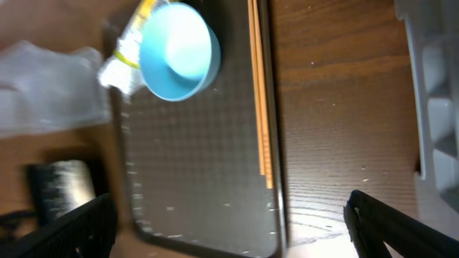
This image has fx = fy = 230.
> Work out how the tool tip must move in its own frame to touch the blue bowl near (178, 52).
7.5 cm left; 3.0 cm up; 28.6 cm forward
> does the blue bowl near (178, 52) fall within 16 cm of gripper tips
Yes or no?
No
